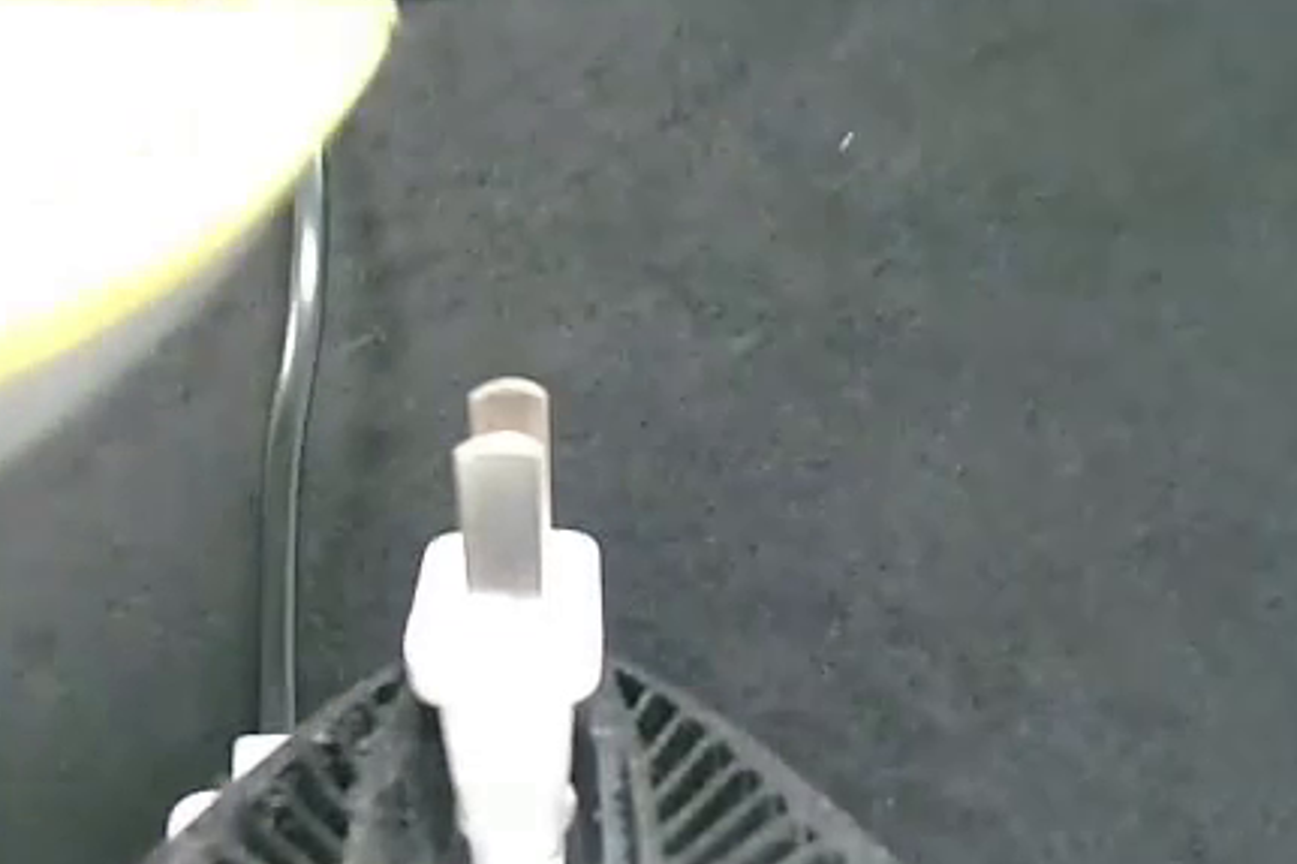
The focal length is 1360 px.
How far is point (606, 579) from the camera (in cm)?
21.4
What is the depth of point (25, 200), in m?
0.08
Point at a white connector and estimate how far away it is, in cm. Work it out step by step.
Position in the image: (507, 609)
Edges: (413, 686), (597, 686)
Size in pixels = 597 - 413 = 184 px
Actual size: about 1.5 cm
Depth = focal length * actual size / size in pixels = 1360 * 1.5 / 184 = 11.1 cm
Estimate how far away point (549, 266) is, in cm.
22.2
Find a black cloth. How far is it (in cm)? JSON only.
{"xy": [1036, 263], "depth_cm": 23.9}
